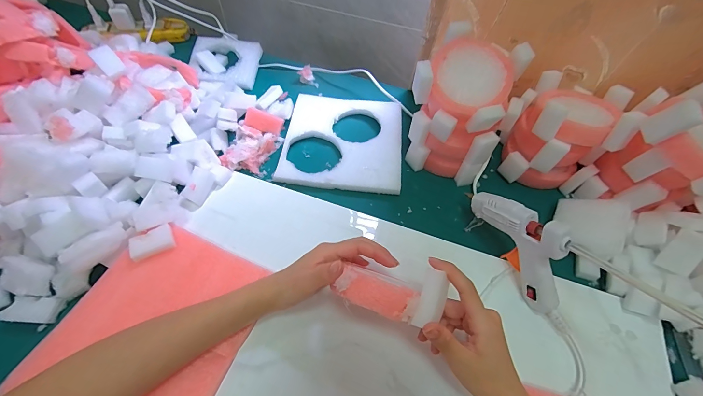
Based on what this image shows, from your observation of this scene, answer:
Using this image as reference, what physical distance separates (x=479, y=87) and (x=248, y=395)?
0.415 m

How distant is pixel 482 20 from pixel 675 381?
0.455 metres

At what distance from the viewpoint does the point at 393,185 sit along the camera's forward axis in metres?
0.444

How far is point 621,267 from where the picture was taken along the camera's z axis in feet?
1.212

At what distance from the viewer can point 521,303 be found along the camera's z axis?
363mm

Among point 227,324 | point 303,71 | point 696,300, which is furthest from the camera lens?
point 303,71

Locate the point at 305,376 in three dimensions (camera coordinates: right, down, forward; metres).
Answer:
(-0.044, 0.174, 0.309)

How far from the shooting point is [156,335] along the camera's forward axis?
0.272m

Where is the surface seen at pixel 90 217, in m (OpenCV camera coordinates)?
(-0.286, 0.021, 0.348)

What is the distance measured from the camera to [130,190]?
1.297ft

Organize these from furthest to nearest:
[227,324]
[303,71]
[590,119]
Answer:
[303,71], [590,119], [227,324]

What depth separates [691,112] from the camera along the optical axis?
30.7cm

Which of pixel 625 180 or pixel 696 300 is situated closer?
pixel 696 300

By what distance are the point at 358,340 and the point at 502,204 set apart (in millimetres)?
214

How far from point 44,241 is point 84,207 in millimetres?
50

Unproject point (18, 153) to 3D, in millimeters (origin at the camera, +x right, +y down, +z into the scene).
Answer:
(-359, -48, 342)

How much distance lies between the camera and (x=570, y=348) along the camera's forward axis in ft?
1.081

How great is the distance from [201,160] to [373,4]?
0.445 m

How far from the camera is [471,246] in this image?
1.326 feet

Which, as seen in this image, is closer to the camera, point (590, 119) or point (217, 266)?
point (217, 266)

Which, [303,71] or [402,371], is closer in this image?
[402,371]

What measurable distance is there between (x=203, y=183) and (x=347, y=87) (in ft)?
1.009

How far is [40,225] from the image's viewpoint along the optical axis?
0.340m
